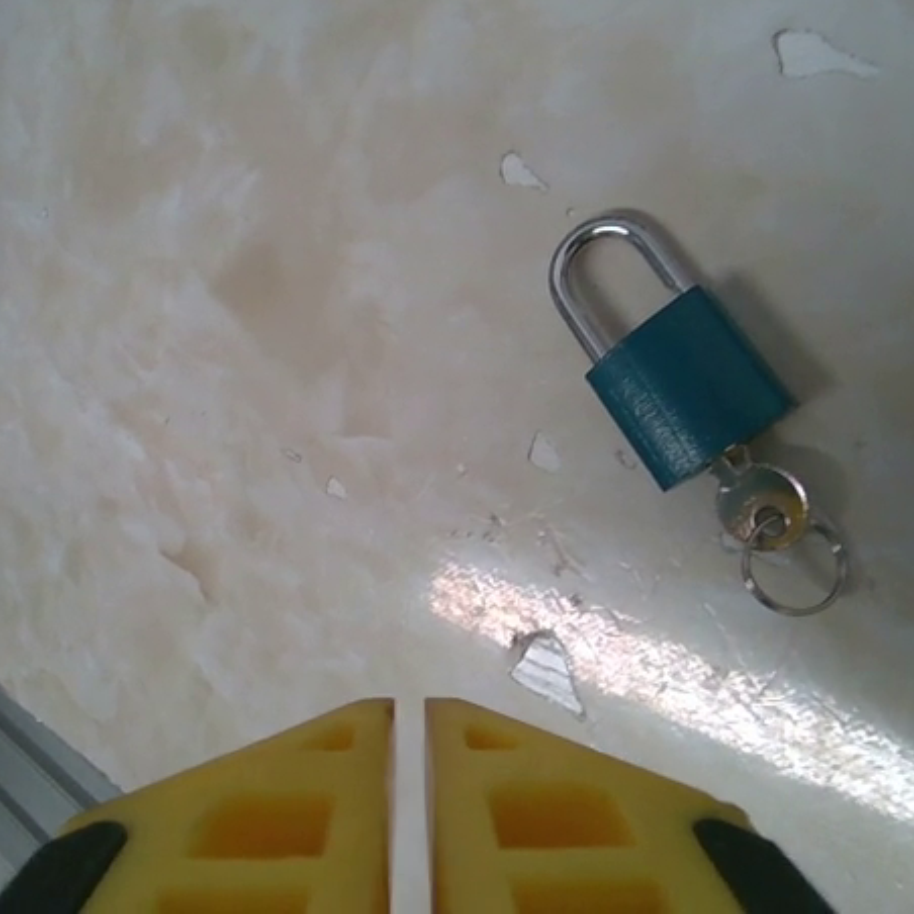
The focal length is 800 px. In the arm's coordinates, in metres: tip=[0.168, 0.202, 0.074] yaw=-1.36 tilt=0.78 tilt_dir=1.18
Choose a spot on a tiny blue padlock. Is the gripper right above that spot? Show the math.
Tiny blue padlock: at (678, 377)
Going straight down, the gripper lands at: (633, 620)
Gap right in the picture ≈ 0.011 m
Gap up in the picture ≈ 0.044 m
Picture right, in the arm's axes = (cos(yaw), sin(yaw)) = (cos(-1.36), sin(-1.36)) = (0.209, -0.978)
Picture up, in the arm's axes = (-sin(yaw), cos(yaw)) = (0.978, 0.209)
Move = gap right × picture right + gap up × picture up = 0.011 × (0.209, -0.978) + 0.044 × (0.978, 0.209) = (0.045, -0.002) m
New position = tip + move = (0.168, 0.202) + (0.045, -0.002) = (0.213, 0.200) m
Length of the move = √(0.045² + (-0.002)²) = 0.045 m
Lined up (within 0.02 m)? 0.045 ≥ 0.02, so no
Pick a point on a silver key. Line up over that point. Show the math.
Silver key: at (763, 508)
Going straight down, the gripper lands at: (633, 620)
Gap right in the picture ≈ 0.022 m
Gap up in the picture ≈ 0.022 m
Picture right, in the arm's axes = (cos(yaw), sin(yaw)) = (cos(-1.36), sin(-1.36)) = (0.209, -0.978)
Picture up, in the arm's axes = (-sin(yaw), cos(yaw)) = (0.978, 0.209)
Move = gap right × picture right + gap up × picture up = 0.022 × (0.209, -0.978) + 0.022 × (0.978, 0.209) = (0.026, -0.017) m
New position = tip + move = (0.168, 0.202) + (0.026, -0.017) = (0.194, 0.185) m
Length of the move = √(0.026² + (-0.017)²) = 0.031 m
Lined up to begin with (within 0.02 m)? 0.031 ≥ 0.02, so no
